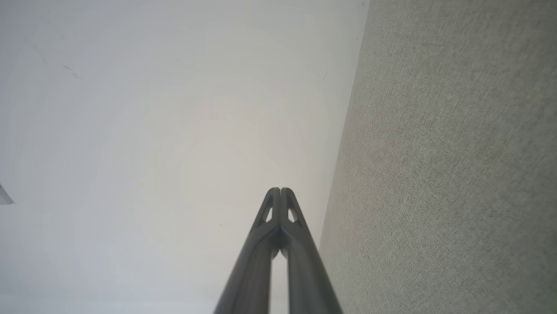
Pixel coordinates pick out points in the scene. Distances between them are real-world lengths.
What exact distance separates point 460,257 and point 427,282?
0.046m

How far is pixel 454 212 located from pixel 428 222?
0.029 metres

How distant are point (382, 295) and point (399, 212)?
10.7 cm

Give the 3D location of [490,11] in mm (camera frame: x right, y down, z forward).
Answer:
(128, -87, 120)

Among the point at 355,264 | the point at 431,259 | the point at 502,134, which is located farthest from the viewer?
the point at 355,264

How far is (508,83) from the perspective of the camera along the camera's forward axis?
113 millimetres

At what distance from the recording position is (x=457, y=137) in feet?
0.487

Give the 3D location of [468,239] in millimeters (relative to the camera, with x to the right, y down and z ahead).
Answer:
(130, 56, 141)

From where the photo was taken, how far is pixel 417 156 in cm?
19.1

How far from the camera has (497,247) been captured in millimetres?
122

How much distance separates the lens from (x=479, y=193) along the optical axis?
0.439ft

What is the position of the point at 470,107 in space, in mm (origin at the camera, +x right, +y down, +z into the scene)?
(128, -32, 138)

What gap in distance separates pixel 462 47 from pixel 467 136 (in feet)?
0.201

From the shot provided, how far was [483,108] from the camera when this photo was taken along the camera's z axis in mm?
129

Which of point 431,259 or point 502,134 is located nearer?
point 502,134

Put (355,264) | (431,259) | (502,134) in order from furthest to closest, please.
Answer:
(355,264) > (431,259) > (502,134)

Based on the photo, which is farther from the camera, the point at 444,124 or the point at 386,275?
the point at 386,275

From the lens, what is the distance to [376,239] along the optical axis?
10.26 inches

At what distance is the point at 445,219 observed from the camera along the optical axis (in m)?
0.160

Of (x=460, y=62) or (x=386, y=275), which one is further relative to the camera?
(x=386, y=275)

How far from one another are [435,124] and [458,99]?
0.026 metres

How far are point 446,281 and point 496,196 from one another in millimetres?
80

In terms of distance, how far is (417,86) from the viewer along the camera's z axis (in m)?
0.190
